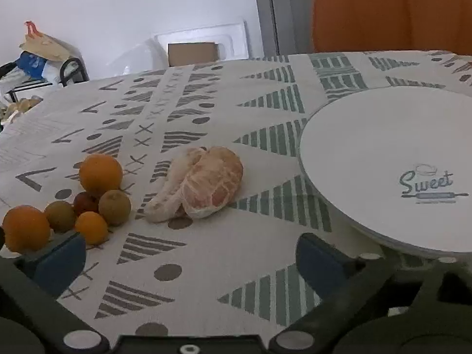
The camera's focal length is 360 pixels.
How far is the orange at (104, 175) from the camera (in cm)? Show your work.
Physical span ≈ 3.9 cm
Opposite edges: (79, 175), (122, 175)
Apparent span = 122 - 79 = 43 px
Distance = focal length × physical span / apparent span = 360 × 3.9 / 43 = 32.7 cm
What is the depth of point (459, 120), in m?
0.257
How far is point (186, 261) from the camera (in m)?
0.234
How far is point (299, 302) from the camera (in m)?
0.187
